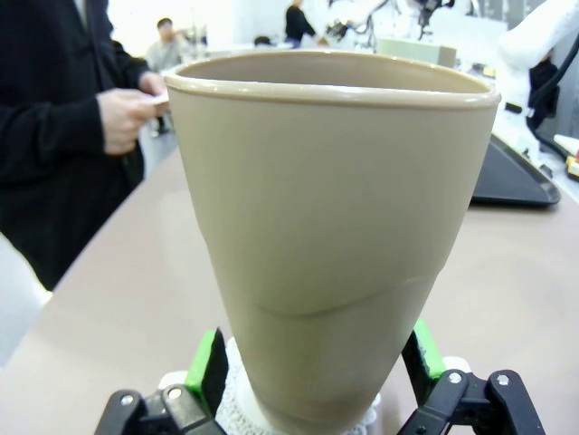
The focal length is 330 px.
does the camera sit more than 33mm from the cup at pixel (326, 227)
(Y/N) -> Y
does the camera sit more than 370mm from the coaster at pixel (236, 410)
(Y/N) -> N
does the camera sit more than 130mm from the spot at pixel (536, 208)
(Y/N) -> Y
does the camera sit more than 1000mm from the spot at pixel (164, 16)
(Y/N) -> Y
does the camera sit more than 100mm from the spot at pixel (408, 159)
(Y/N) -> N
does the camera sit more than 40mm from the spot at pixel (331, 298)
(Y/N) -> Y
